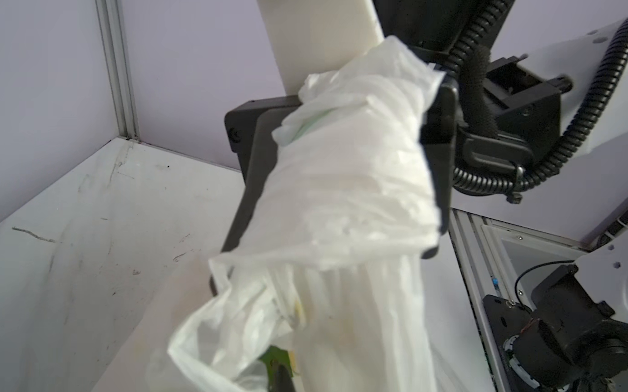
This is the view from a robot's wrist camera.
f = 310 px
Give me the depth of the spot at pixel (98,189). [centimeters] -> 48.4 centimeters.
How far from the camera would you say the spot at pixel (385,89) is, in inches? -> 3.4 inches.
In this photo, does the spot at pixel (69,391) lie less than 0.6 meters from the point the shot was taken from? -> Yep.
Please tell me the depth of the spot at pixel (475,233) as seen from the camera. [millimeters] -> 653 millimeters.
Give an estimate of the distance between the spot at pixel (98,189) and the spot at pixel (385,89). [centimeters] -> 55.8 centimeters.
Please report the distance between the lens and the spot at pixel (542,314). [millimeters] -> 391 millimeters.
